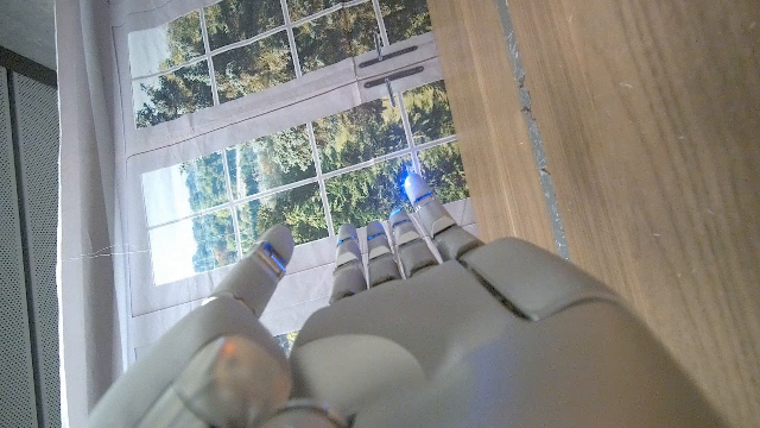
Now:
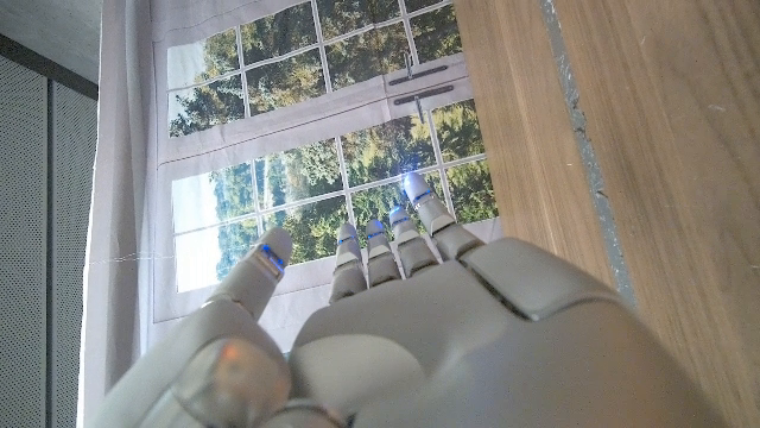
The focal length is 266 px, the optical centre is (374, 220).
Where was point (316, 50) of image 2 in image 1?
[284, 32]
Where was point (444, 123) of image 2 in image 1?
[415, 105]
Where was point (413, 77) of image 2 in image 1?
[383, 59]
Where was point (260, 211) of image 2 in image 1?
[234, 200]
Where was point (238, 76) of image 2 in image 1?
[204, 62]
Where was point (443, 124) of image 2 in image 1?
[414, 106]
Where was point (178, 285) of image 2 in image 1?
[155, 278]
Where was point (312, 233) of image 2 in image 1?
[287, 221]
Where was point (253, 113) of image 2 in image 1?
[222, 100]
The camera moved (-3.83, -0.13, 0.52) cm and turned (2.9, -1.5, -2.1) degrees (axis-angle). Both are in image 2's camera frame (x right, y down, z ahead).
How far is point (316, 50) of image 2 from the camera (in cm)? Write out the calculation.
In image 1: (284, 32)
Lens distortion: small, but non-square pixels can throw off triangulation
Depth by eye ≈ 60.7 cm
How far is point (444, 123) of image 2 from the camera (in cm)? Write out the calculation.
In image 1: (415, 105)
Lens distortion: small, but non-square pixels can throw off triangulation
Depth by eye ≈ 54.1 cm
